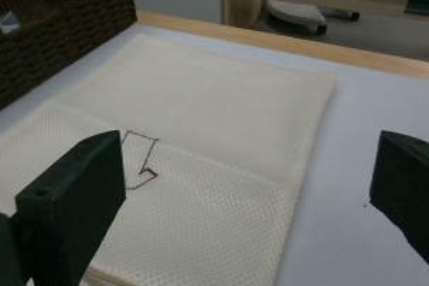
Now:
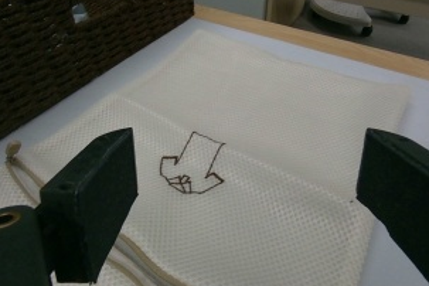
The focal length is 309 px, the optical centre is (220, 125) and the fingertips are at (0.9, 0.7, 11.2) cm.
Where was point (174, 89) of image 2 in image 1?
[112, 93]
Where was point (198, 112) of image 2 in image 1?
[135, 112]
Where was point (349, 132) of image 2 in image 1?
[280, 119]
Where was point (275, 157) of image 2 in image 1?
[208, 148]
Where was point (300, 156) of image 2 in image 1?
[232, 145]
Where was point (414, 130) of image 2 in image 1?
[340, 112]
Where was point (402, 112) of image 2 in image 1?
[329, 96]
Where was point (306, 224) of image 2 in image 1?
[235, 207]
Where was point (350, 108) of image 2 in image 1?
[281, 96]
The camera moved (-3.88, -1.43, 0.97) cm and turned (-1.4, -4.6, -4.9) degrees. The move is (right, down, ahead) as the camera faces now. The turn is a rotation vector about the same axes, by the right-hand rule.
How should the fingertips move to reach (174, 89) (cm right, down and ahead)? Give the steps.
Same point in image 1: (112, 93)
Lens distortion: small
Corrected for the turn = (112, 93) rotated by (1.4, 4.6, 4.9) degrees = (142, 78)
Shift in x = 142 − 174 = -32 px
Pixels from centre = 142 − 220 = -78 px
Depth = (focal length × move right − pixels from centre × move ahead) / shift = (309 × (-3.88) − (-78) × 0.97) / (-32) = (-1198.92 − (-75.66)) / (-32) = -1123.26 / (-32) = 35.1 cm
Right of the camera = (x − centre x) × depth / focal length = (174 − 220) × 35.1 / 309 = -5.2 cm
Down from the camera = (y − centre y) × depth / focal length = (89 − 125) × 35.1 / 309 = -4.1 cm
From the fingertips = (right, down, depth) − fingertips = (-5.2, -4.1, 35.1) − (0.9, 0.7, 11.2) = (-6.1, -4.8, 23.9) cm
Between the fingers? no
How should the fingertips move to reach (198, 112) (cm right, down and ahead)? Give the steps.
Same point in image 1: (135, 112)
Lens distortion: small
Corrected for the turn = (135, 112) rotated by (1.4, 4.6, 4.9) degrees = (163, 99)
Shift in x = 163 − 198 = -35 px
Pixels from centre = 163 − 220 = -57 px
Depth = (focal length × move right − pixels from centre × move ahead) / shift = (309 × (-3.88) − (-57) × 0.97) / (-35) = (-1198.92 − (-55.29)) / (-35) = -1143.63 / (-35) = 32.7 cm
Right of the camera = (x − centre x) × depth / focal length = (198 − 220) × 32.7 / 309 = -2.3 cm
Down from the camera = (y − centre y) × depth / focal length = (112 − 125) × 32.7 / 309 = -1.4 cm
From the fingertips = (right, down, depth) − fingertips = (-2.3, -1.4, 32.7) − (0.9, 0.7, 11.2) = (-3.2, -2.1, 21.5) cm
Between the fingers? no
